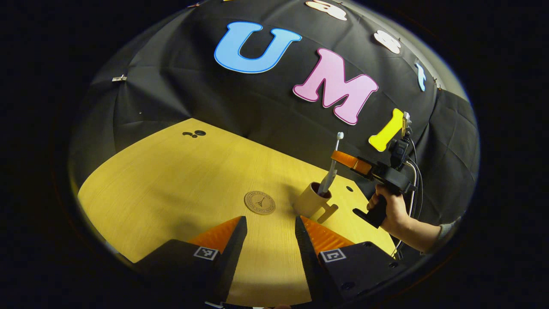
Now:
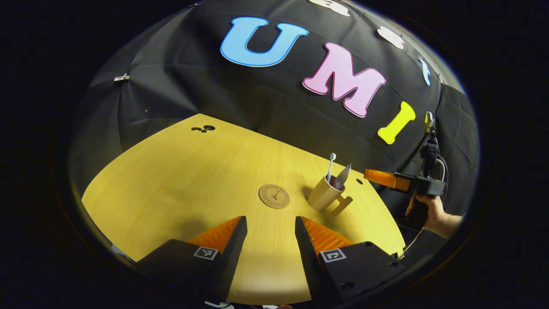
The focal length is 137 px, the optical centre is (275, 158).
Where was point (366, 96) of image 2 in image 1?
[357, 103]
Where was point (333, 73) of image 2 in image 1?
[324, 79]
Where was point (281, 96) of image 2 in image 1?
[271, 103]
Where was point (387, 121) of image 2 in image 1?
[378, 129]
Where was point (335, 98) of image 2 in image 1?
[325, 105]
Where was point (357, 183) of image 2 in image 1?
[347, 191]
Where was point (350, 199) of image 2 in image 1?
[335, 207]
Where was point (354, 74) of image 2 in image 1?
[345, 80]
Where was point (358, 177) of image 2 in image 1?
[348, 184]
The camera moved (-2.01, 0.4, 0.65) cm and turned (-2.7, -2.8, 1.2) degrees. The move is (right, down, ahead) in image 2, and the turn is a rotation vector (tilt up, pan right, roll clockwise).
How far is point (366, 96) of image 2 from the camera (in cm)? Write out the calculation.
In image 1: (357, 103)
Lens distortion: too large to triangulate
Depth ≈ 48.1 cm
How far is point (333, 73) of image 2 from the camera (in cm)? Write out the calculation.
In image 1: (324, 79)
Lens distortion: too large to triangulate
Depth ≈ 43.8 cm
